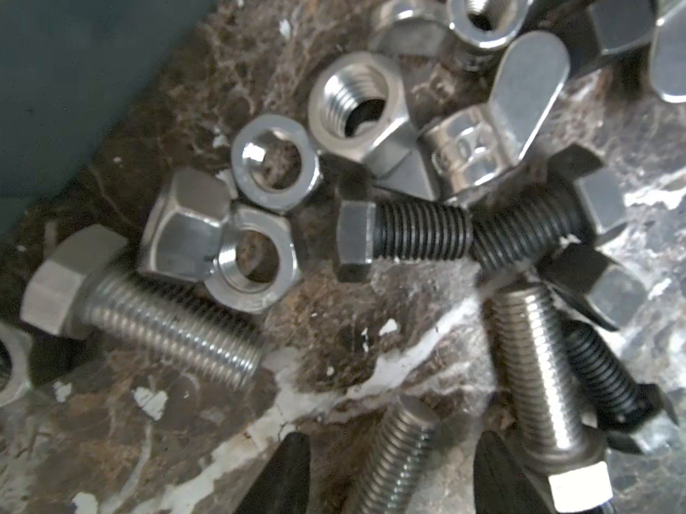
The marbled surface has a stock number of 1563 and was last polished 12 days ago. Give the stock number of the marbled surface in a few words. Stock number 1563
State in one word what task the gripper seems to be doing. Picking
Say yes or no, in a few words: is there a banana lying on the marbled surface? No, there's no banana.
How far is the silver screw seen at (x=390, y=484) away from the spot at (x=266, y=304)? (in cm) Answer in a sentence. The vector from the silver screw seen at (x=390, y=484) to the spot at (x=266, y=304) has a length of 5.6 cm.
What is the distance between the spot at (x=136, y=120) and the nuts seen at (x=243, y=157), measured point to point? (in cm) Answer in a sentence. Between the spot at (x=136, y=120) and the nuts seen at (x=243, y=157), the distance is 3.5 cm.
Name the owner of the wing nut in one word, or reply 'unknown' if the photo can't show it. Unknown
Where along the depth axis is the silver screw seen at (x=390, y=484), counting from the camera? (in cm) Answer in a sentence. The z-distance from the camera to the silver screw seen at (x=390, y=484) is 9.7 cm.
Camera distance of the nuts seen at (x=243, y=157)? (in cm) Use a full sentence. The camera's distance to the nuts seen at (x=243, y=157) comes out to 9.1 cm.
